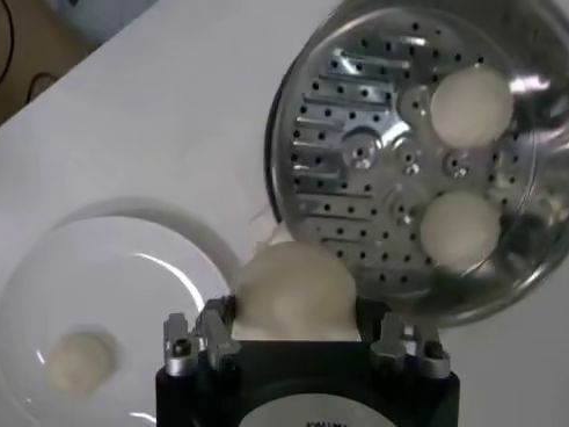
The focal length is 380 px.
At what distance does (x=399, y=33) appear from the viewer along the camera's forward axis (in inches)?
14.60

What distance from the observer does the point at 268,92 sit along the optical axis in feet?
1.66

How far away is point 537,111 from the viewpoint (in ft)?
1.29

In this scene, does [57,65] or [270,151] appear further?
[57,65]

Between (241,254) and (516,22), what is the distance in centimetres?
39.9

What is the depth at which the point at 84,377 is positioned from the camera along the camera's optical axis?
47.6cm

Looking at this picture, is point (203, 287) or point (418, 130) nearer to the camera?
point (418, 130)

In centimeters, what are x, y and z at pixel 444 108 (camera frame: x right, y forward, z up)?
(15.2, 36.4, 10.0)

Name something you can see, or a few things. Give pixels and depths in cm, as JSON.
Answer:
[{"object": "held baozi", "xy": [293, 296], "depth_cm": 21.2}]

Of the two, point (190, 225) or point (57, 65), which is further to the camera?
point (57, 65)

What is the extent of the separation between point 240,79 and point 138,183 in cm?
19.3

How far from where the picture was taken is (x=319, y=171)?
1.238ft

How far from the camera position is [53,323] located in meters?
0.50

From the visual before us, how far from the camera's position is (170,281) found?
512 mm

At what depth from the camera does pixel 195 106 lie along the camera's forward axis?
49.5cm

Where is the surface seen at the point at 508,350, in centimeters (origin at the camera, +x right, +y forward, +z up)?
(35.2, 60.0, -21.6)

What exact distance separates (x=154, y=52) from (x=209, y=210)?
0.21 metres

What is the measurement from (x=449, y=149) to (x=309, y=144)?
146 millimetres
